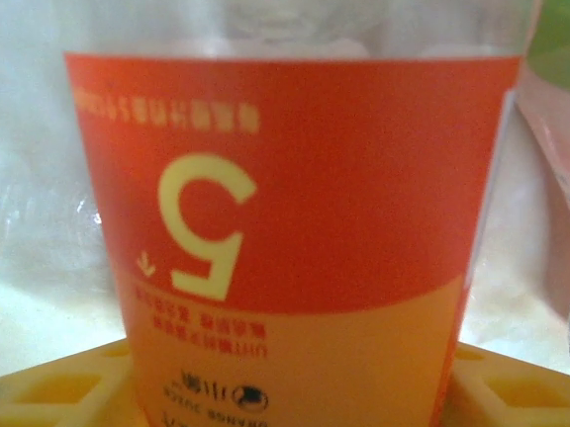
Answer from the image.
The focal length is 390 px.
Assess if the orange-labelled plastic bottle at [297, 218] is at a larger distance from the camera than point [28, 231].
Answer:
No.
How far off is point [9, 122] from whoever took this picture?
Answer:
About 8.5 cm.
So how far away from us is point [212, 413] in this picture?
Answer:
About 5.3 cm.
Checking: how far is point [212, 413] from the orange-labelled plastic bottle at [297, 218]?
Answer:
About 3.1 cm.
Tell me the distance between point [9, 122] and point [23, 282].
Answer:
About 4.1 cm.
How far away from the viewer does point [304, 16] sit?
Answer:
About 8.2 cm.
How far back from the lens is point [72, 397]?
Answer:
About 7.2 cm.
